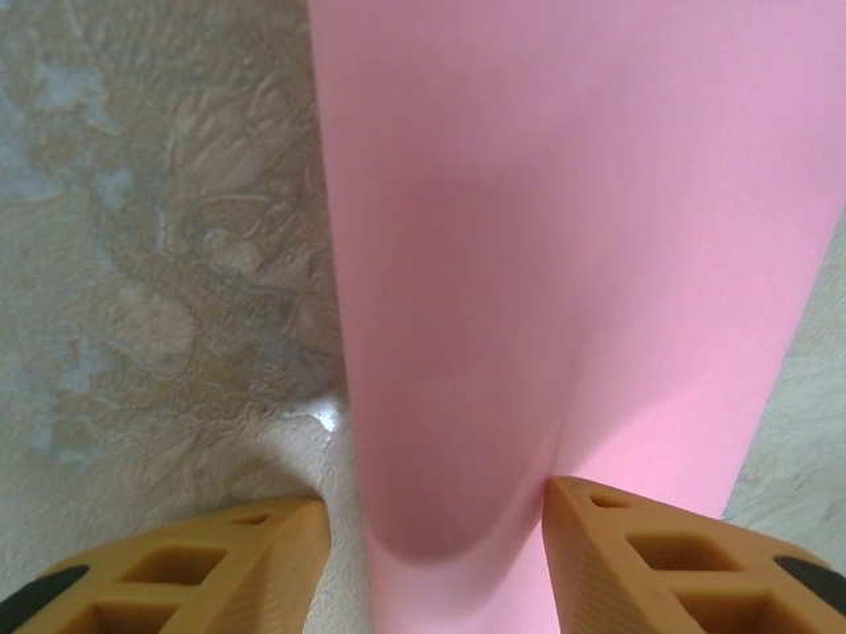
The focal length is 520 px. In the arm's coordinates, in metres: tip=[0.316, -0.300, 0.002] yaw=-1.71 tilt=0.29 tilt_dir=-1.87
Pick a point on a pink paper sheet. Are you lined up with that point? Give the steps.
Pink paper sheet: pixel (586, 194)
Where the gripper would land: (422, 501)
Gap right in the image ≈ 0.018 m
Gap up in the image ≈ 0.058 m
Image right, in the arm's axes = (cos(yaw), sin(yaw)) = (cos(-1.71), sin(-1.71)) = (-0.139, -0.990)
Image up, in the arm's axes = (-sin(yaw), cos(yaw)) = (0.990, -0.139)
Move = gap right · image right + gap up · image up = 0.018 · (-0.139, -0.990) + 0.058 · (0.990, -0.139) = (0.055, -0.026) m
Goal = tip + move = (0.316, -0.300) + (0.055, -0.026) = (0.371, -0.326) m
Distance to move = √(0.055² + (-0.026)²) = 0.061 m
Lined up (within 0.02 m)? 0.061 ≥ 0.02, so no
